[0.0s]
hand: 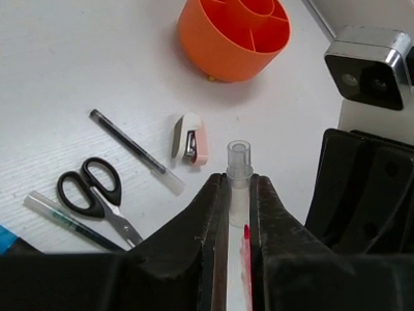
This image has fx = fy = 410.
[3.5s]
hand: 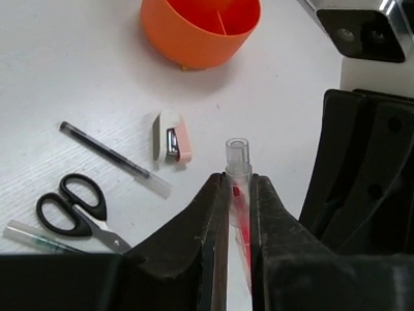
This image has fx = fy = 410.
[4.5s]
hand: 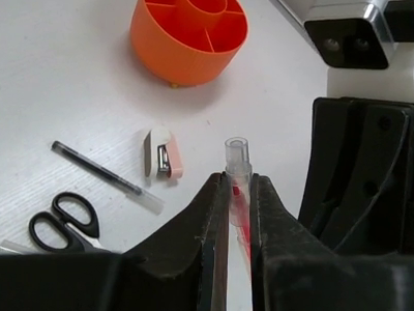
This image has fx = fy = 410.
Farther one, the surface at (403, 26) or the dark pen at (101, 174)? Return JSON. {"estimate": "dark pen at (101, 174)"}
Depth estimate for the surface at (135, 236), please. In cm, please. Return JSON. {"estimate_cm": 46.6}
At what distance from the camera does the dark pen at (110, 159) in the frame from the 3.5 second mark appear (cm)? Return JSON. {"estimate_cm": 47.5}
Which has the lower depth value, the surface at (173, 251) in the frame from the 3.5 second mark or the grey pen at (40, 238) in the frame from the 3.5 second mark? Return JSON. {"estimate": "surface at (173, 251) in the frame from the 3.5 second mark"}
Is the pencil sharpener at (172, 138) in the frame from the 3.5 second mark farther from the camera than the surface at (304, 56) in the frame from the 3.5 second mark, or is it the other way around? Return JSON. {"estimate": "surface at (304, 56) in the frame from the 3.5 second mark"}
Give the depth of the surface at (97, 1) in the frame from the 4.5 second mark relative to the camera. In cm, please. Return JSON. {"estimate_cm": 59.6}
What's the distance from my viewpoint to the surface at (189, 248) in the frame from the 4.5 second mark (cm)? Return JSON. {"estimate_cm": 8.3}
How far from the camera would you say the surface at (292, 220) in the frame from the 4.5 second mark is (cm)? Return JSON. {"estimate_cm": 9.7}
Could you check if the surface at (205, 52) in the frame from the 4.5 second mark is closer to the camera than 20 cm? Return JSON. {"estimate": false}
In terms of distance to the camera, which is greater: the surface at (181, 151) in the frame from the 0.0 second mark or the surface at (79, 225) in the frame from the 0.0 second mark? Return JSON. {"estimate": "surface at (181, 151) in the frame from the 0.0 second mark"}
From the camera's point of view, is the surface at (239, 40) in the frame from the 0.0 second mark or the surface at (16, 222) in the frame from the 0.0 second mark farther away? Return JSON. {"estimate": "surface at (239, 40) in the frame from the 0.0 second mark"}
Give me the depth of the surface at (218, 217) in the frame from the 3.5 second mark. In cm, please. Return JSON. {"estimate_cm": 10.4}
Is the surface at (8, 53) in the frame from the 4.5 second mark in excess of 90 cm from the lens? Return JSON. {"estimate": false}
